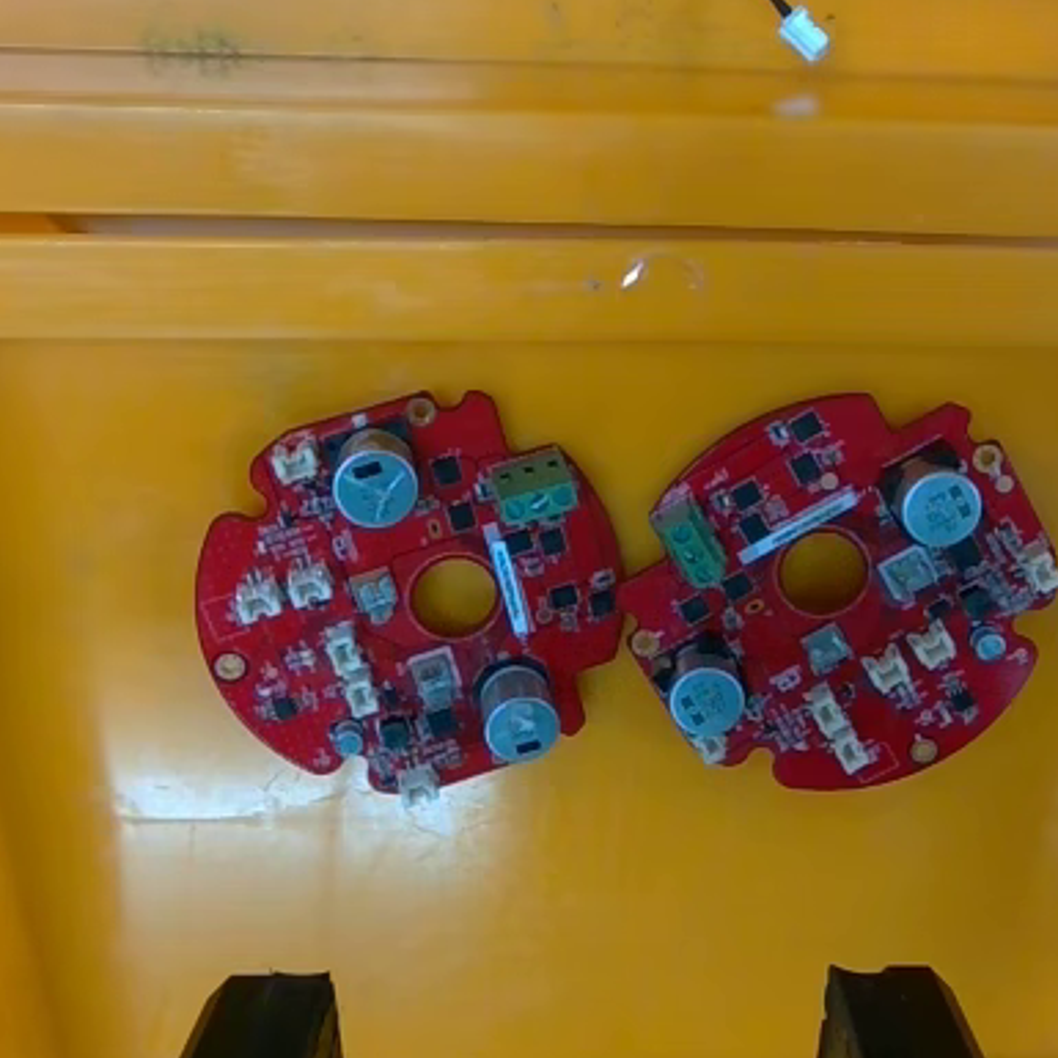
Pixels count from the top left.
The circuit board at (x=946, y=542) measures 9.1 centimeters across.
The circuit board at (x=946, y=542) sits 21.8 centimeters from the camera.
